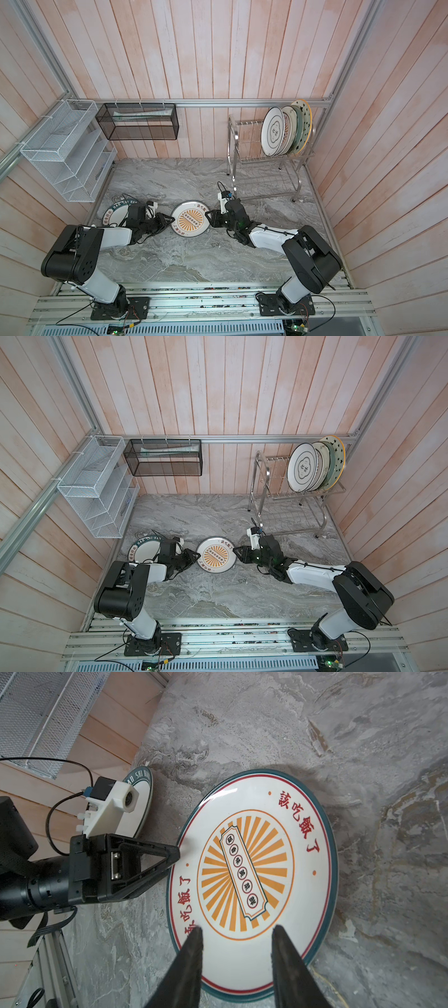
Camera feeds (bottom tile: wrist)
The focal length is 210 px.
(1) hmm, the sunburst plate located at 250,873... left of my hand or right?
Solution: right
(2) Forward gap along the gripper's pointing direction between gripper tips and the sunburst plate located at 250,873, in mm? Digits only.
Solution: 107
